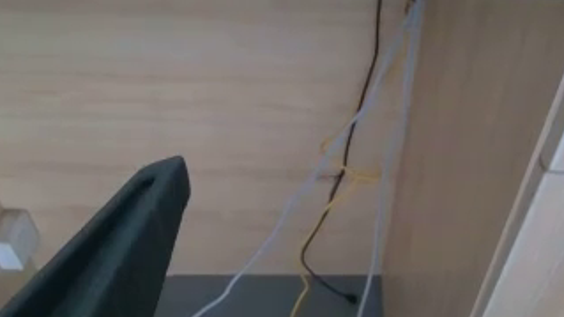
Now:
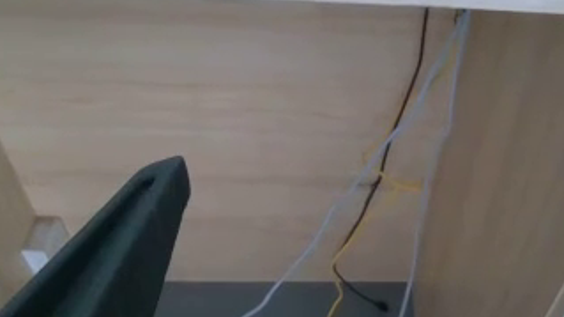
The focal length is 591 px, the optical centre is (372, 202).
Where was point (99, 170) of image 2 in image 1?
[63, 162]
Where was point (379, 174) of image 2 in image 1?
[342, 166]
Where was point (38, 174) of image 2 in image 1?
[1, 165]
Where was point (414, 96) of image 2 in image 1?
[372, 87]
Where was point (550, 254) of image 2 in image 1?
[480, 239]
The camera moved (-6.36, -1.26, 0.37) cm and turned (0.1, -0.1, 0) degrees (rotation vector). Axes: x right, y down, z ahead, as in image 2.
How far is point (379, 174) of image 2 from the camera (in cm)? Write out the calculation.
In image 1: (342, 166)
Lens distortion: small
Without the rotation = (342, 166) rotated by (-0.1, 0.1, 0) degrees = (343, 167)
Disparity in x = 343 - 379 = -36 px
Pixels from centre = 343 - 372 = -29 px
Depth = (focal length * move right - pixels from centre * move ahead) / disparity = (591 * (-6.36) - (-29) * 0.37) / (-36) = (-3758.76 - (-10.73)) / (-36) = -3748.03 / (-36) = 104.1 cm
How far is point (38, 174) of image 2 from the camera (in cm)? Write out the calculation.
In image 1: (1, 165)
Lens distortion: small
Without the rotation = (1, 165) rotated by (-0.1, 0.1, 0) degrees = (2, 166)
Disparity in x = 2 - 38 = -36 px
Pixels from centre = 2 - 372 = -370 px
Depth = (focal length * move right - pixels from centre * move ahead) / disparity = (591 * (-6.36) - (-370) * 0.37) / (-36) = (-3758.76 - (-136.9)) / (-36) = -3621.86 / (-36) = 100.6 cm
